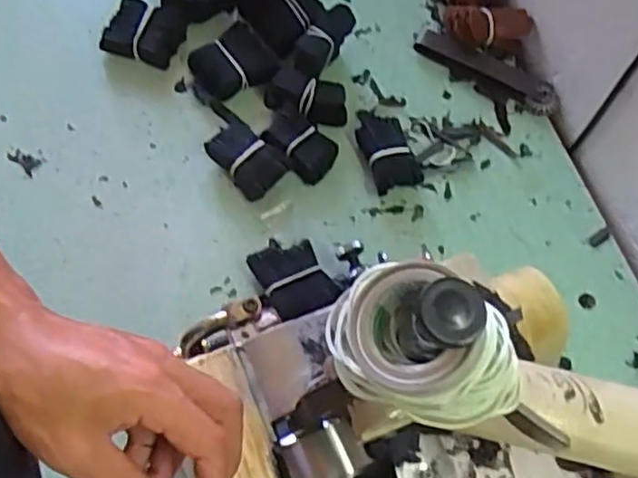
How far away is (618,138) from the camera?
62.5cm

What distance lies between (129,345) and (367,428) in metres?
0.125

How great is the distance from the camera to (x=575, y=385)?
0.322 metres

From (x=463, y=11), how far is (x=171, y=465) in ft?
1.706

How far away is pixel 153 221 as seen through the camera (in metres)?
0.605

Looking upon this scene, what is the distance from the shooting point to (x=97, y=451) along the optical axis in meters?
0.323

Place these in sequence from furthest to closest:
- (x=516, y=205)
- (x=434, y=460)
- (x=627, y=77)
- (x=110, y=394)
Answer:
(x=516, y=205)
(x=627, y=77)
(x=434, y=460)
(x=110, y=394)

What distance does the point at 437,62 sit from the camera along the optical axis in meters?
0.694

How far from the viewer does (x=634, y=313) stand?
62.2cm

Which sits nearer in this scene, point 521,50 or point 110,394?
point 110,394

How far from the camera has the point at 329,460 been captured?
41.4 centimetres

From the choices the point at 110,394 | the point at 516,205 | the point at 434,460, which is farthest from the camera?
the point at 516,205

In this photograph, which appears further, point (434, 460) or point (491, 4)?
point (491, 4)

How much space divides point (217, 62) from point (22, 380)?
1.332 feet

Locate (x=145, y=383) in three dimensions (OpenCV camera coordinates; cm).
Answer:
(-8.3, 6.9, 32.7)

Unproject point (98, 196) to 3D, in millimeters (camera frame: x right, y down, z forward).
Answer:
(-196, -37, 609)

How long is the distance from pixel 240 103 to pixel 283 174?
0.089 meters

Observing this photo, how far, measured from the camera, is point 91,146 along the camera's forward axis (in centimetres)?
62.3

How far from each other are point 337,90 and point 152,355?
35.5 centimetres

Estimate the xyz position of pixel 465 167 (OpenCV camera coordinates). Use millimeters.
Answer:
(138, -68, 656)

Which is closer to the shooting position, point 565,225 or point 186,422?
point 186,422

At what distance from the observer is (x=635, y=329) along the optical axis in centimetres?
61.5

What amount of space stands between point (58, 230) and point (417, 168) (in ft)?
1.067
